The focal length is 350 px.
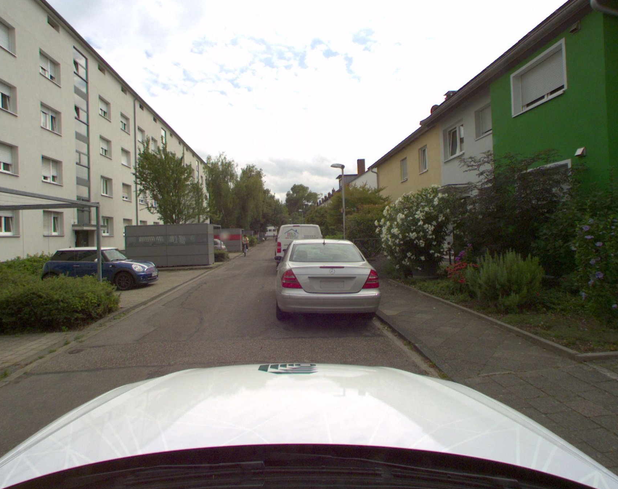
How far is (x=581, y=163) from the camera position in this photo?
787cm

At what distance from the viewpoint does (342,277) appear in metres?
5.70

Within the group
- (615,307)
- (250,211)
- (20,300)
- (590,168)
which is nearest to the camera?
(615,307)

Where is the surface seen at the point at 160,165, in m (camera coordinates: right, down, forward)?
(-9.59, -4.99, 21.68)

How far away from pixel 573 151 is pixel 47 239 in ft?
70.8

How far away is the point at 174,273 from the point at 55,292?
10500mm

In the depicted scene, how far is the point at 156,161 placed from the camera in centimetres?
2143

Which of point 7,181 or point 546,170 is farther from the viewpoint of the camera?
point 7,181

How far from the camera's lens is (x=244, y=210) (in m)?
50.6

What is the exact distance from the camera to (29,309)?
18.8 feet

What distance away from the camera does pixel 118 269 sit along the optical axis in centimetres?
1099

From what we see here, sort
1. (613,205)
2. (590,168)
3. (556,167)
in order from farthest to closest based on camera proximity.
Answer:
1. (556,167)
2. (590,168)
3. (613,205)

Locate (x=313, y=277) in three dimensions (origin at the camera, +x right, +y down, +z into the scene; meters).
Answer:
(0.04, 0.52, 5.64)

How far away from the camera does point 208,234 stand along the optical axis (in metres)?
18.8

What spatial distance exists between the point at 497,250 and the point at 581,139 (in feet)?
9.52

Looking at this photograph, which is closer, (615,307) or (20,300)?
(615,307)

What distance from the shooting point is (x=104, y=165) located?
925 inches

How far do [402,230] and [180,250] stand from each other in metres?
13.2

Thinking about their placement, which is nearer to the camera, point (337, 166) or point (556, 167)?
point (556, 167)

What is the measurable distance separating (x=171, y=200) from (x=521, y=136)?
20129mm

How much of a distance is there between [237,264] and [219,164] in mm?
33943

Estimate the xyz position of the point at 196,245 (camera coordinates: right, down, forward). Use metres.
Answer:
(-6.16, 0.07, 18.69)

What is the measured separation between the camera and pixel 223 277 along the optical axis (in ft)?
44.3
